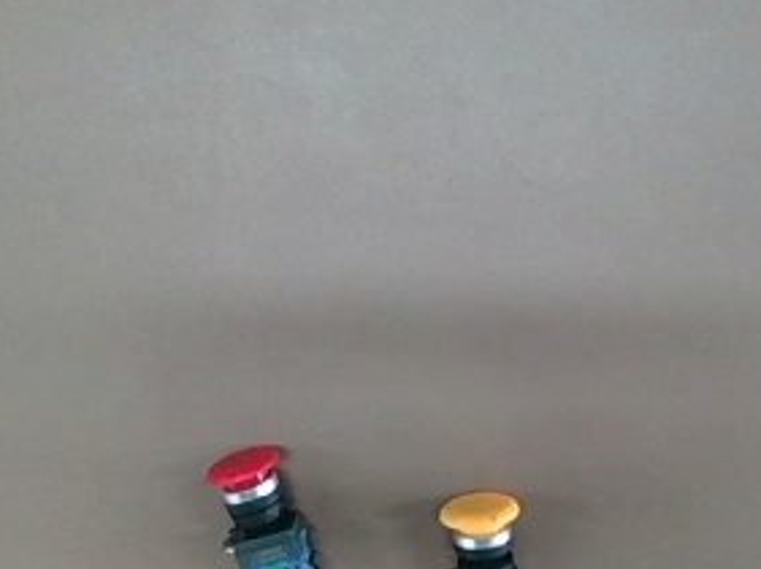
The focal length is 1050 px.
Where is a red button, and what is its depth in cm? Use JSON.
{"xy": [247, 467], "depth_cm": 51.3}
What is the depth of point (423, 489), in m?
0.536
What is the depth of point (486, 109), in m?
0.491
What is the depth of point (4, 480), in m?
0.546
